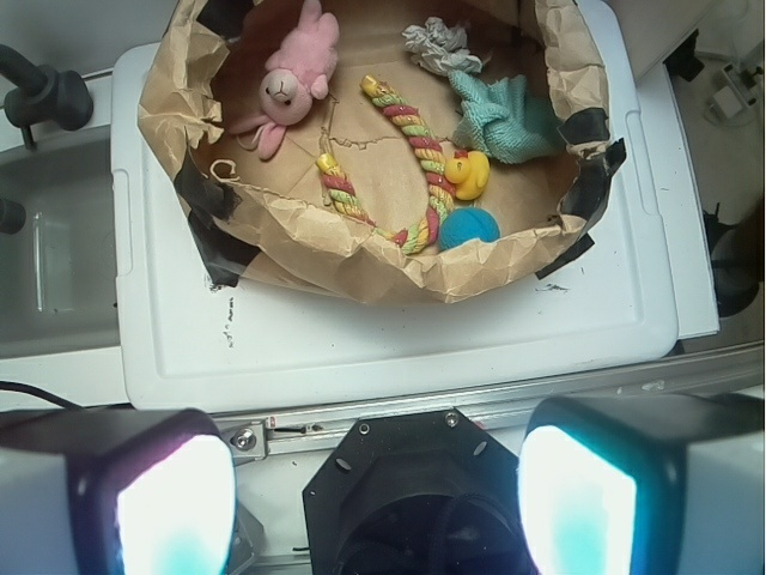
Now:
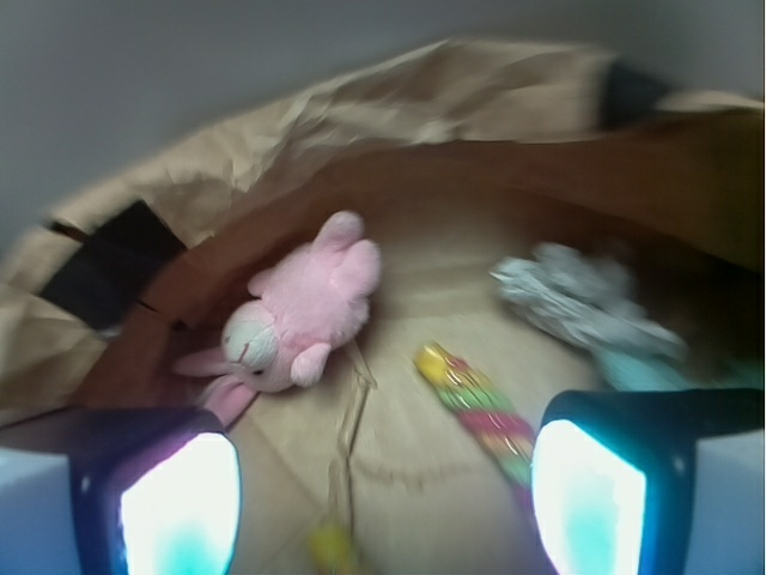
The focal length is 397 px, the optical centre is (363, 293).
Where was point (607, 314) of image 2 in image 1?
[454, 53]
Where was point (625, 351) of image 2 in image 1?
[460, 69]
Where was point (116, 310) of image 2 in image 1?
[229, 32]
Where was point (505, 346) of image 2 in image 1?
[406, 77]
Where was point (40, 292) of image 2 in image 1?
[196, 19]
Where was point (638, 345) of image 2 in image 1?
[464, 66]
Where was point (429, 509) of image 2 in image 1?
[370, 155]
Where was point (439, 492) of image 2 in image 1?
[375, 148]
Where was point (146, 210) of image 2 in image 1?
out of view
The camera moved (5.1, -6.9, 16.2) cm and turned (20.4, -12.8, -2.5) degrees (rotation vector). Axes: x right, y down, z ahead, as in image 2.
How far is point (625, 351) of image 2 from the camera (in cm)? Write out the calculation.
In image 1: (460, 69)
Lens distortion: too large to triangulate
Estimated depth ≈ 12.0 cm
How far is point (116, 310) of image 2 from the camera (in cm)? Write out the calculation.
In image 1: (229, 32)
Lens distortion: too large to triangulate
Estimated depth ≈ 10.6 cm
